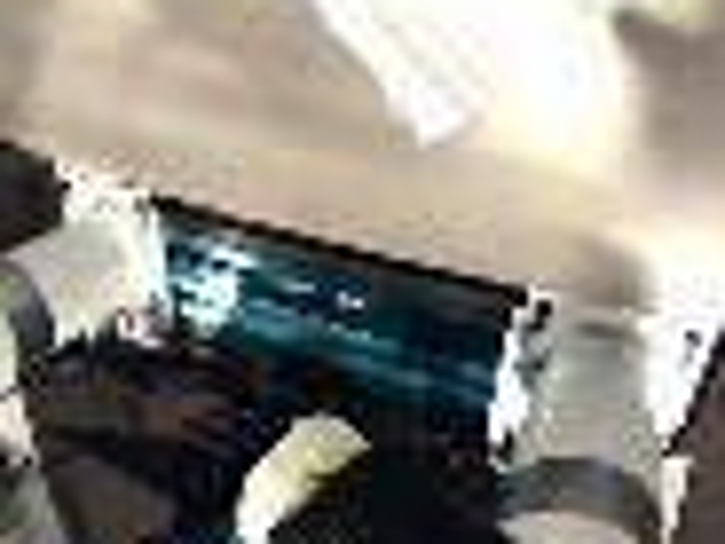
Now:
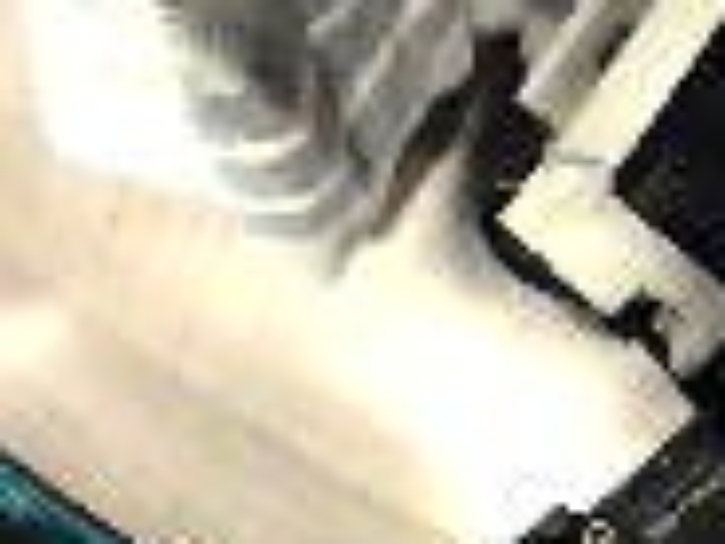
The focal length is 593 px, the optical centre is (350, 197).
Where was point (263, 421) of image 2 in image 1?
[480, 142]
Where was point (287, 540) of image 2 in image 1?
[506, 217]
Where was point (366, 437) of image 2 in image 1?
[540, 132]
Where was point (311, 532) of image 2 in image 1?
[520, 205]
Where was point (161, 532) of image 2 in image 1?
[426, 244]
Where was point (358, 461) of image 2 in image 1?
[538, 148]
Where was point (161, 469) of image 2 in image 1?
[422, 198]
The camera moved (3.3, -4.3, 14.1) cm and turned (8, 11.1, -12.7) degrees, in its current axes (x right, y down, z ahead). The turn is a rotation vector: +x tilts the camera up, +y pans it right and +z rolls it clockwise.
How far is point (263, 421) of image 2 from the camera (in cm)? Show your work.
Same point in image 1: (480, 142)
Lens distortion: too large to triangulate
Depth ≈ 16.7 cm
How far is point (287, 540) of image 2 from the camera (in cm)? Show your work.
Same point in image 1: (506, 217)
Lens distortion: too large to triangulate
Depth ≈ 17.0 cm
